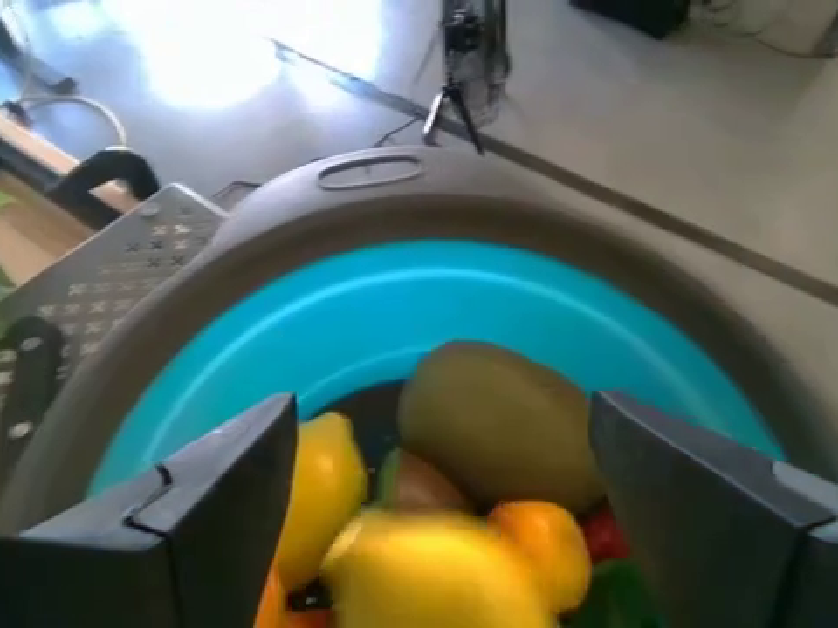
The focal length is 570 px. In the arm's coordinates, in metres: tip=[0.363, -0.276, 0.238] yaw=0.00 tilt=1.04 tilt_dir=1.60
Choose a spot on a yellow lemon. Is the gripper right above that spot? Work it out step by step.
Yellow lemon: pixel (425, 559)
Going straight down, the gripper lands at: (449, 520)
Gap right in the picture ≈ -0.006 m
Gap up in the picture ≈ -0.020 m
Picture right, in the arm's axes = (cos(yaw), sin(yaw)) = (cos(0.00), sin(0.00)) = (1.000, 0.000)
Picture up, in the arm's axes = (-sin(yaw), cos(yaw)) = (0.000, 1.000)
Move = gap right · picture right + gap up · picture up = -0.006 · (1.000, 0.000) + (-0.020) · (0.000, 1.000) = (-0.006, -0.020) m
Goal = tip + move = (0.363, -0.276) + (-0.006, -0.020) = (0.357, -0.296) m
Length of the move = √((-0.006)² + (-0.020)²) = 0.021 m
Lined up (within 0.02 m)? 0.021 ≥ 0.02, so no
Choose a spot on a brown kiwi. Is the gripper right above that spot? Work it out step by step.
Brown kiwi: pixel (503, 419)
Going straight down, the gripper lands at: (449, 520)
Gap right in the picture ≈ 0.018 m
Gap up in the picture ≈ 0.026 m
Picture right, in the arm's axes = (cos(yaw), sin(yaw)) = (cos(0.00), sin(0.00)) = (1.000, 0.000)
Picture up, in the arm's axes = (-sin(yaw), cos(yaw)) = (0.000, 1.000)
Move = gap right · picture right + gap up · picture up = 0.018 · (1.000, 0.000) + 0.026 · (0.000, 1.000) = (0.018, 0.026) m
Goal = tip + move = (0.363, -0.276) + (0.018, 0.026) = (0.381, -0.250) m
Length of the move = √(0.018² + 0.026²) = 0.032 m
Lined up (within 0.02 m)? 0.032 ≥ 0.02, so no
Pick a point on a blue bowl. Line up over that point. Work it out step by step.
Blue bowl: pixel (353, 332)
Going straight down, the gripper lands at: (449, 520)
Gap right in the picture ≈ -0.029 m
Gap up in the picture ≈ 0.062 m
Picture right, in the arm's axes = (cos(yaw), sin(yaw)) = (cos(0.00), sin(0.00)) = (1.000, 0.000)
Picture up, in the arm's axes = (-sin(yaw), cos(yaw)) = (0.000, 1.000)
Move = gap right · picture right + gap up · picture up = -0.029 · (1.000, 0.000) + 0.062 · (0.000, 1.000) = (-0.029, 0.062) m
Goal = tip + move = (0.363, -0.276) + (-0.029, 0.062) = (0.334, -0.214) m
Length of the move = √((-0.029)² + 0.062²) = 0.068 m
Already lined up (within 0.02 m)? 0.068 ≥ 0.02, so no
